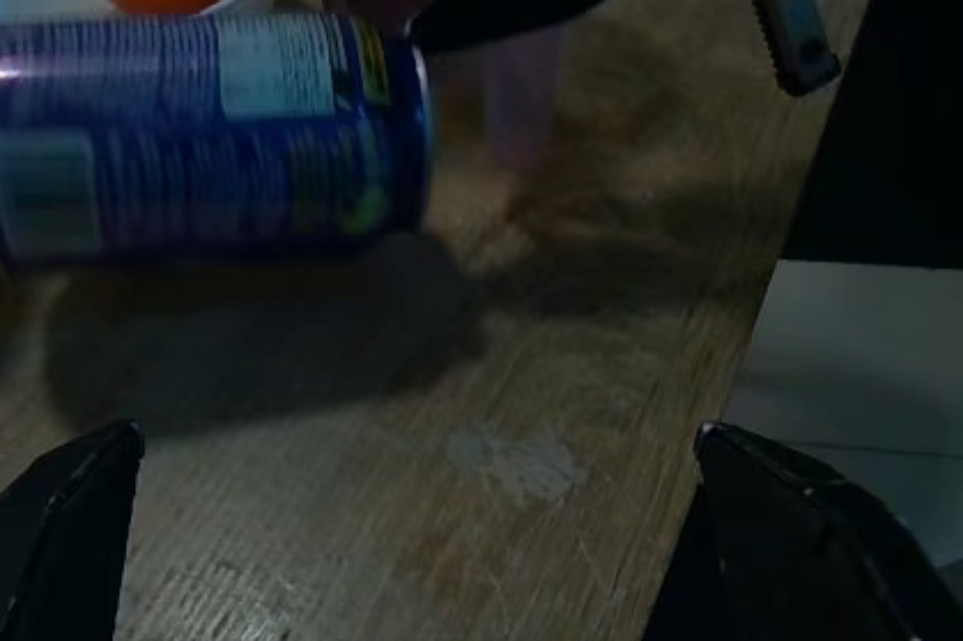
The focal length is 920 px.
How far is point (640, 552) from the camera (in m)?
0.221
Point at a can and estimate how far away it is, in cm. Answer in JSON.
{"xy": [180, 136], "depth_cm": 22.1}
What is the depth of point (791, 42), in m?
0.236
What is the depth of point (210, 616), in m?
0.215
